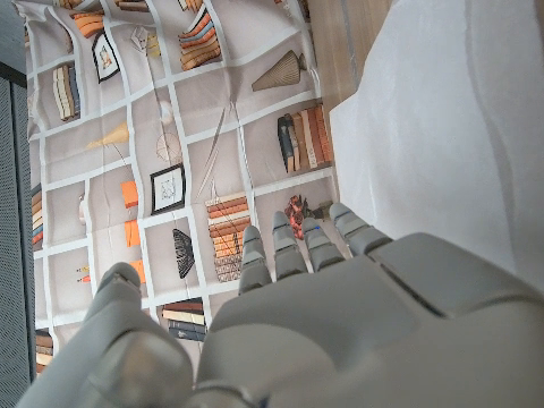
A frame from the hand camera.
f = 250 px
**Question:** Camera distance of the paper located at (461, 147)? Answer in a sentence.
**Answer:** The z-distance from the camera to the paper located at (461, 147) is 0.129 metres.

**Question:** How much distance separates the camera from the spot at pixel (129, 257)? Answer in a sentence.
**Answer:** The spot at pixel (129, 257) lies at roughly 0.617 metres from the camera.

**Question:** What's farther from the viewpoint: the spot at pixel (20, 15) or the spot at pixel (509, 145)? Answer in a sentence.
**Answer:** Ranking the spot at pixel (20, 15) and the spot at pixel (509, 145) by depth, the farther comes out as the spot at pixel (20, 15).

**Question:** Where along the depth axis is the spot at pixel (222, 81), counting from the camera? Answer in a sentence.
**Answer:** The distance from the camera to the spot at pixel (222, 81) is 0.634 metres.

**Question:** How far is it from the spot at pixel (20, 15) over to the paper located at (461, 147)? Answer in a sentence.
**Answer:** Between the spot at pixel (20, 15) and the paper located at (461, 147), the distance is 1.235 metres.

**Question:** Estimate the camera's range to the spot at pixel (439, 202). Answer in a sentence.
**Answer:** From the lens, the spot at pixel (439, 202) is about 0.149 metres away.

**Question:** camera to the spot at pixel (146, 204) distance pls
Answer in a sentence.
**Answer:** Looking through the camera, the spot at pixel (146, 204) is about 0.629 metres away.

